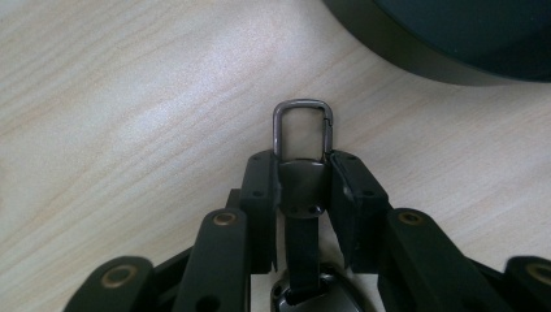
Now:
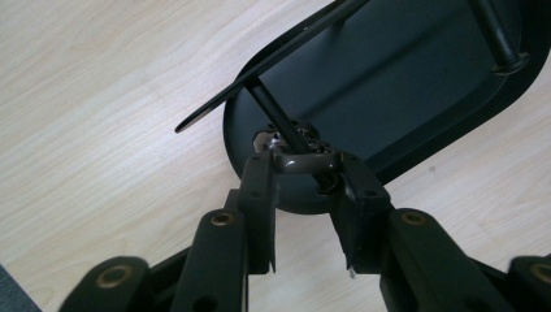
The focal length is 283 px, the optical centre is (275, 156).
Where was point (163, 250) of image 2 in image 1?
[98, 195]
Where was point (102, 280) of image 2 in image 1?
on the gripper
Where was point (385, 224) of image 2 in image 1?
on the gripper
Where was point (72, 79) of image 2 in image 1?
out of view
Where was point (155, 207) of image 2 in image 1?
[74, 79]
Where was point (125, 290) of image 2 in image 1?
on the gripper
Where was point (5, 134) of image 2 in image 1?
out of view
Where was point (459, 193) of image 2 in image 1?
out of view
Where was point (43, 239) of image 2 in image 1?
out of view
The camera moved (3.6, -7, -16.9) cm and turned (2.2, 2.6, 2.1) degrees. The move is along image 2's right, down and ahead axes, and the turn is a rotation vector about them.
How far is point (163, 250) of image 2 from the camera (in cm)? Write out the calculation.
Match in image 1: (98, 195)
Lens distortion: small
With the camera's turn undone = (98, 195) rotated by (-2.2, -2.6, -2.1) degrees = (80, 214)
Parallax in x = 80 - 163 = -83 px
Pixels from centre = 80 - 275 = -195 px
Depth = (focal length * move right - pixels from centre * move ahead) / parallax = (283 * 3.6 - (-195) * (-16.9)) / (-83) = (1018.8 - 3295.5) / (-83) = -2276.7 / (-83) = 27.4 cm
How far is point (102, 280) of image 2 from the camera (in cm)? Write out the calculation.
Match in image 1: it moves with the camera, so can't triangulate
Depth by eye ≈ 5.3 cm
